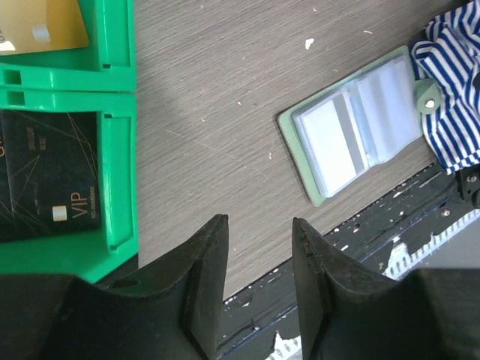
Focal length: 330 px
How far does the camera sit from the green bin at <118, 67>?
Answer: Looks like 7.7 in.
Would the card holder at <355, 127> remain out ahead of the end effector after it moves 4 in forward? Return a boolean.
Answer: True
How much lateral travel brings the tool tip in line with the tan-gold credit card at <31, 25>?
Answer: 5.6 in to the left.
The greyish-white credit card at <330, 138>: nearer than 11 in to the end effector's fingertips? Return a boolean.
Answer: True
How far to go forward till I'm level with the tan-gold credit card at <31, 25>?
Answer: The tan-gold credit card at <31, 25>: 4.8 in.
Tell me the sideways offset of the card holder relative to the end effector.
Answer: 3.6 in to the right.
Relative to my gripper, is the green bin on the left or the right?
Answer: From what I can see, left.
